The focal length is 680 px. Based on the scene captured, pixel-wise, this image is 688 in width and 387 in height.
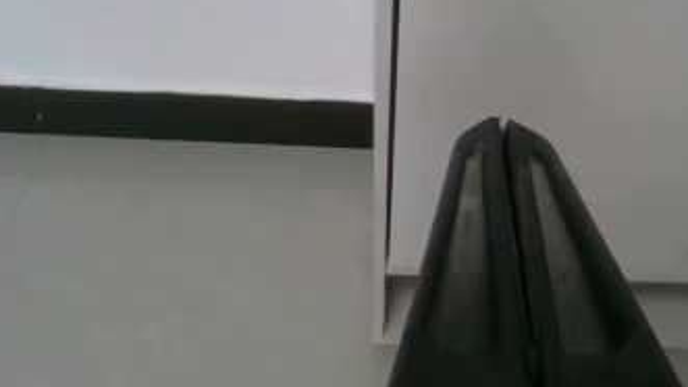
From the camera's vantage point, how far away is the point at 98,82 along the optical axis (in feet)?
2.16

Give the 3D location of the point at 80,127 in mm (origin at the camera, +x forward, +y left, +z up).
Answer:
(691, 251, 64)

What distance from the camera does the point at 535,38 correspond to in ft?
1.03

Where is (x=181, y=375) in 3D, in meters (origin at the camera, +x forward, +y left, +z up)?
(0.567, 0.127, -0.145)

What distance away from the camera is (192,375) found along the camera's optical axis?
1.858 ft

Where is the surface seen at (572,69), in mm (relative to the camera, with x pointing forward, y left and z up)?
(325, -114, 62)

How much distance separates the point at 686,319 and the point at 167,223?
47.9 cm

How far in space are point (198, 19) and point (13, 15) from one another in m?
0.16

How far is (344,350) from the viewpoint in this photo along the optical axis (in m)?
0.57

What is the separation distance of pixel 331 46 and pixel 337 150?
0.374ft

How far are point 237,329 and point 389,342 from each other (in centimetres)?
12.8

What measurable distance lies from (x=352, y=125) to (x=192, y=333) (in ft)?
0.78

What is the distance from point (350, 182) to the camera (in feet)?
2.17

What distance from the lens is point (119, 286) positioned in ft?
2.02

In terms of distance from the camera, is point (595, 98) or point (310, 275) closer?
point (595, 98)

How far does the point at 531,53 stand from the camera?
12.58 inches

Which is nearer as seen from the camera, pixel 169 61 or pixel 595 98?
pixel 595 98

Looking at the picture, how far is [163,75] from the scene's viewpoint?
0.65 m

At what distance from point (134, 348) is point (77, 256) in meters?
0.11

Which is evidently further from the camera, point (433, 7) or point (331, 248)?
point (331, 248)

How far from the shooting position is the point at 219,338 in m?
0.58
